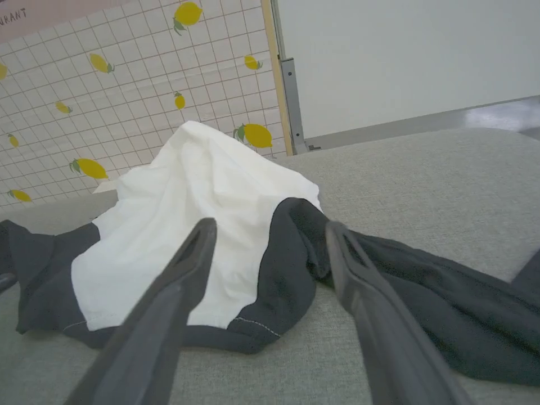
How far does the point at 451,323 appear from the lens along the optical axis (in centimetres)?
15.6

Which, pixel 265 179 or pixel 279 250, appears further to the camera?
pixel 265 179

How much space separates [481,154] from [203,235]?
13.76 inches

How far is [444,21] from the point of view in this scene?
856mm

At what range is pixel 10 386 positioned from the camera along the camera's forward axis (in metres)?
0.182

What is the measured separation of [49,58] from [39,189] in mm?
498

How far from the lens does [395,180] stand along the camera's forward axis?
297 mm

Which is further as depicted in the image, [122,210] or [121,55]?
[121,55]

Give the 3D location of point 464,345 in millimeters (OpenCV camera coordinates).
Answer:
(104, 77, 148)

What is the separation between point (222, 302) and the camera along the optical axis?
201mm

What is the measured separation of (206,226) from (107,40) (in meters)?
0.850

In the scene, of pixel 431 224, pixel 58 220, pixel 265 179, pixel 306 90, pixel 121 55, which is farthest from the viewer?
pixel 306 90

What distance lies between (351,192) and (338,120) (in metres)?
0.820

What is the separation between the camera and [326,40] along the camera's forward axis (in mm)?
879

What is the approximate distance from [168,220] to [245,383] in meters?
0.185

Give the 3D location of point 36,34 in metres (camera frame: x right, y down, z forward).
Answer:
(-0.620, -0.448, 0.684)

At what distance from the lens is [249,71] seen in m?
0.763

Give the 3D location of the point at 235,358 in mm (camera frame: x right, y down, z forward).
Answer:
(-22, 98, 173)

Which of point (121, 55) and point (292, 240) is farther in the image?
point (121, 55)

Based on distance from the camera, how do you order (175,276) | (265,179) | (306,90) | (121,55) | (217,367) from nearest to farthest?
(175,276), (217,367), (265,179), (121,55), (306,90)

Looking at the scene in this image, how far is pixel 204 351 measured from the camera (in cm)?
18.0

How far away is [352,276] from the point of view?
0.264 feet

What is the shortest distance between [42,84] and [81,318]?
2.885 ft
